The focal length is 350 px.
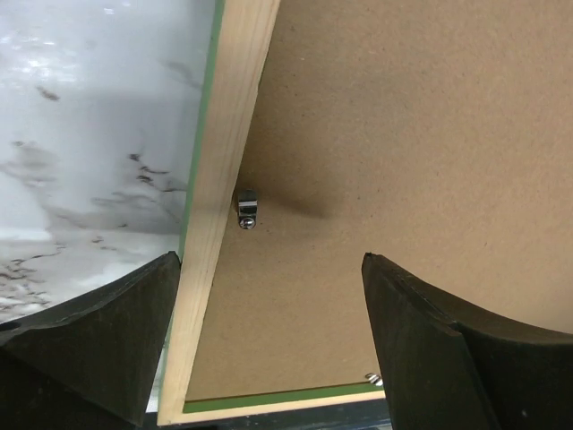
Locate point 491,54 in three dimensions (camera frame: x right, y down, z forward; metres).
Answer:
(0.083, -0.067, 0.142)

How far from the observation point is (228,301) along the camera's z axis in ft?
0.625

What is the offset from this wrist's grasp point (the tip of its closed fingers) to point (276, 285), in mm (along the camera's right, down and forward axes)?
(-1, 17, 43)

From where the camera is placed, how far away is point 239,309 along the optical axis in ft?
0.646

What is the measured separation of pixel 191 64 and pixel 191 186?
0.150ft

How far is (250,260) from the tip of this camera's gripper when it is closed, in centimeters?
3.1

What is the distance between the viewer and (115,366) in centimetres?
9.1

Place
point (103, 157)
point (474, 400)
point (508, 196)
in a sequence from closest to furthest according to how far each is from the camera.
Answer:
point (474, 400) < point (103, 157) < point (508, 196)

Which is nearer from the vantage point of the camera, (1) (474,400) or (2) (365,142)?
(1) (474,400)

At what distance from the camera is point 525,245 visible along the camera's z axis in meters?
0.227

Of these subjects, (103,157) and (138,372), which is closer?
(138,372)

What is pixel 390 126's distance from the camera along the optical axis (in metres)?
0.151

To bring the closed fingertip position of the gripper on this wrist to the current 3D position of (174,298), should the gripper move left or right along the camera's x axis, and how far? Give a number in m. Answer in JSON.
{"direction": "left", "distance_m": 0.039}

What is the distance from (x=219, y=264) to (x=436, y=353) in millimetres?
117

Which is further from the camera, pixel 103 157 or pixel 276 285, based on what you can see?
pixel 276 285

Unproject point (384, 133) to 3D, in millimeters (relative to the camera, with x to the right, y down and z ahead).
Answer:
(42, -38, 152)

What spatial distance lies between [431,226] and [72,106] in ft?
0.577

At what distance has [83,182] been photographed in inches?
5.41

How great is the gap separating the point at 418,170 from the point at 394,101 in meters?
0.040

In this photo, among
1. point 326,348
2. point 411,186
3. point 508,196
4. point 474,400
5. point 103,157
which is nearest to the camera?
point 474,400

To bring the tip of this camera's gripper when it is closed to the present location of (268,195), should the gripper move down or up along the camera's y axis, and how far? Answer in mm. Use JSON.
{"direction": "up", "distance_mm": 29}

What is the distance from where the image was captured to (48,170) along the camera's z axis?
13.1 centimetres

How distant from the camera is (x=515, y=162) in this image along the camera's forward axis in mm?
181

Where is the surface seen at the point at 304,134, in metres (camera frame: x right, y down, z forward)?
(0.007, -0.035, 0.144)

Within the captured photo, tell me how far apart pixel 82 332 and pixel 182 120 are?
8.3cm

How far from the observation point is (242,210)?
0.151m

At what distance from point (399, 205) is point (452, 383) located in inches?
4.66
